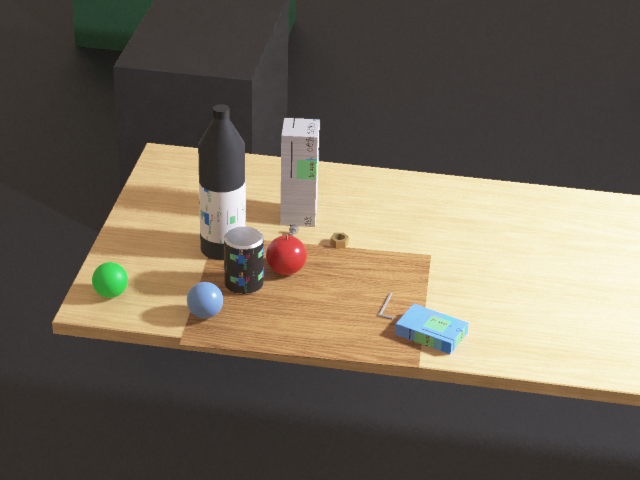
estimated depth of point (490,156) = 5.06 m.
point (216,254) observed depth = 2.88 m.
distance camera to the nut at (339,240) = 2.92 m.
